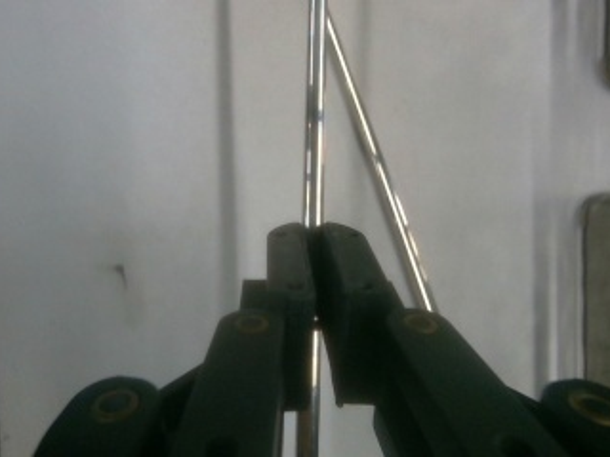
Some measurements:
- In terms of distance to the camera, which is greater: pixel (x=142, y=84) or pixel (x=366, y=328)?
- Pixel (x=142, y=84)
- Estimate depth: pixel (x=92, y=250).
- About 14.7cm
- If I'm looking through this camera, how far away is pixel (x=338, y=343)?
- About 7.8cm
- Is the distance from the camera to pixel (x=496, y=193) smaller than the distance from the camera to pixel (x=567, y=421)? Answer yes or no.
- No
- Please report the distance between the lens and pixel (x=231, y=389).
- About 5.4cm
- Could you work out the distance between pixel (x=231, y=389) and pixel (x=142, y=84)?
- About 12.8cm
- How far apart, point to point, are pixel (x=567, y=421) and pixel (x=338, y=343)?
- About 3.6cm
